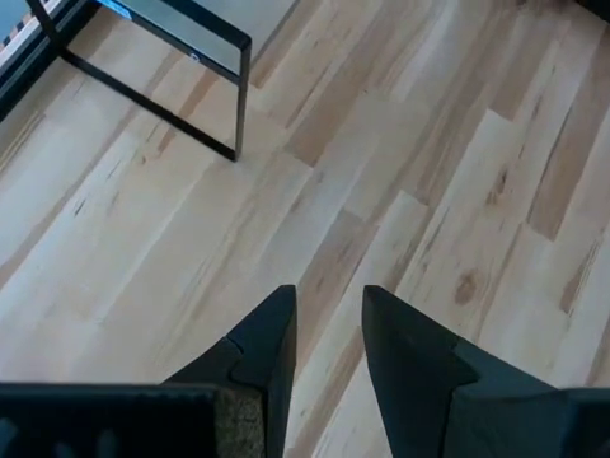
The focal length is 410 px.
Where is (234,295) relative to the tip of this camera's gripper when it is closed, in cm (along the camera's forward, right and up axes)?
(27.4, -7.4, -4.2)

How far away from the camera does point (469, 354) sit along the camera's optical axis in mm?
70

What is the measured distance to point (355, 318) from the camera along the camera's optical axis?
0.398 metres

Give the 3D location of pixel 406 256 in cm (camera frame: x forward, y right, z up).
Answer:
(41.9, 10.2, -2.8)

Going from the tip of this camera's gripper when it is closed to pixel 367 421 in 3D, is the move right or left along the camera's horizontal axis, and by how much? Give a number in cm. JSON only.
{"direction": "right", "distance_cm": 5.0}

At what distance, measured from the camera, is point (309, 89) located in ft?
1.440

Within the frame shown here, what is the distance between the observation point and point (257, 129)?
16.54 inches

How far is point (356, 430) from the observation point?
1.238 ft

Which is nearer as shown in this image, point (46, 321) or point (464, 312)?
point (46, 321)

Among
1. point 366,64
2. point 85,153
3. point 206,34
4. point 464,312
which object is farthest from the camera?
point 366,64

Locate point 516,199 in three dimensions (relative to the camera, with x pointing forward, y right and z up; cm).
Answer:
(45.4, 23.2, 3.3)

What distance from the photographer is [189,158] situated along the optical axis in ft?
1.321

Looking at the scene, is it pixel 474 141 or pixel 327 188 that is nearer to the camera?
pixel 327 188

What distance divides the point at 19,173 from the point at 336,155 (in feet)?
0.991

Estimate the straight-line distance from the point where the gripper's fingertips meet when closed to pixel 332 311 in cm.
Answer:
29.3

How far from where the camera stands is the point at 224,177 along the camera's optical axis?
0.405 metres

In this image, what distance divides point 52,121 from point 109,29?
112 millimetres

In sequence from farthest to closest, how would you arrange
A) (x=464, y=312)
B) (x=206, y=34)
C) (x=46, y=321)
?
(x=464, y=312) → (x=46, y=321) → (x=206, y=34)

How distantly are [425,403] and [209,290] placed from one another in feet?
1.086

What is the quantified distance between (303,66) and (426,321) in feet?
1.339

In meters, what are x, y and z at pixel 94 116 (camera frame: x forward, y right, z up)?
(0.394, -0.204, 0.109)

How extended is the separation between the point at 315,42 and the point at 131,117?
0.212 meters

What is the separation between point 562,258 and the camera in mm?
448

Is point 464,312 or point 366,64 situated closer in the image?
point 464,312

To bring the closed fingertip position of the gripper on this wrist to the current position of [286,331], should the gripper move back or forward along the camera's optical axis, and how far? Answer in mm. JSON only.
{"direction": "back", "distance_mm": 31}

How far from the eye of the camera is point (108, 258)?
0.371 m

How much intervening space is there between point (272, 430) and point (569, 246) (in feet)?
1.592
